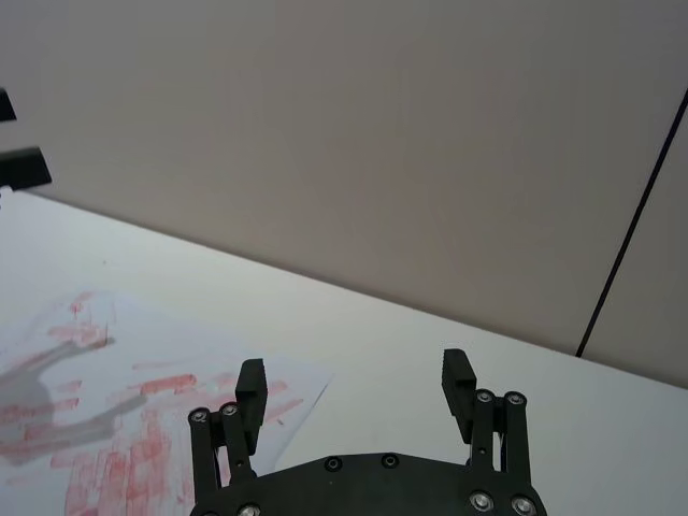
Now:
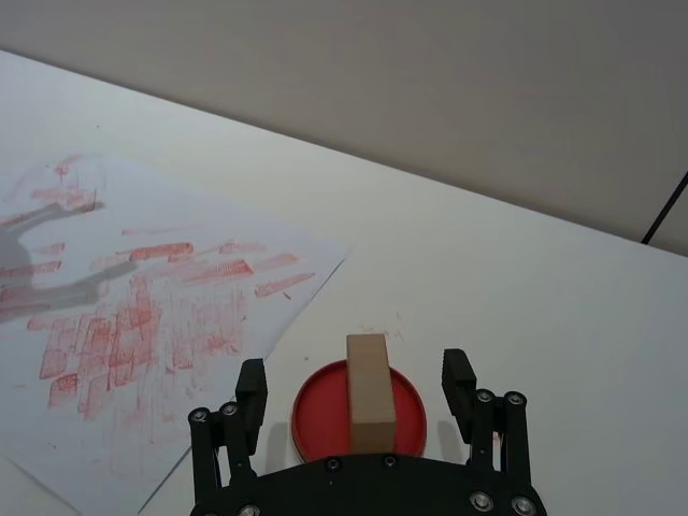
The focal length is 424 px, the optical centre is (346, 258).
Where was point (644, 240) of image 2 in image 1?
[578, 353]
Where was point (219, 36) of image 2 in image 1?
[216, 186]
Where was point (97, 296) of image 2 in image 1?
[112, 430]
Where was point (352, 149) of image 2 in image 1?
[329, 278]
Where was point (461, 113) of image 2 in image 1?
[419, 250]
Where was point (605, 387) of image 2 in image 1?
[551, 493]
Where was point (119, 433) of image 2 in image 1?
out of view
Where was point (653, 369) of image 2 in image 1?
[589, 473]
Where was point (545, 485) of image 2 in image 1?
out of view
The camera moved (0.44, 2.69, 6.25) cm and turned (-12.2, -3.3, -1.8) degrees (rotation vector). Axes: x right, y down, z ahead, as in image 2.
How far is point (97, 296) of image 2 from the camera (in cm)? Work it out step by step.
In image 1: (112, 430)
Lens distortion: small
Corrected for the turn = (112, 430) rotated by (12.2, 3.3, 1.8) degrees = (152, 322)
Shift in x = 152 - 97 = 55 px
Pixels from centre = 152 - 346 = -194 px
Depth = (focal length * move right - pixels from centre * move ahead) / shift = (424 * 0.44 - (-194) * 6.25) / 55 = (186.56 - (-1212.5)) / 55 = 1399.06 / 55 = 25.4 cm
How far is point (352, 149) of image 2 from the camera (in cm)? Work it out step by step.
In image 1: (329, 278)
Lens distortion: small
Corrected for the turn = (329, 278) rotated by (12.2, 3.3, 1.8) degrees = (354, 187)
Shift in y = 187 - 149 = 38 px
Pixels from centre = 187 - 258 = -71 px
Depth = (focal length * move down - pixels from centre * move ahead) / shift = (424 * 2.69 - (-71) * 6.25) / 38 = (1140.56 - (-443.75)) / 38 = 1584.31 / 38 = 41.7 cm
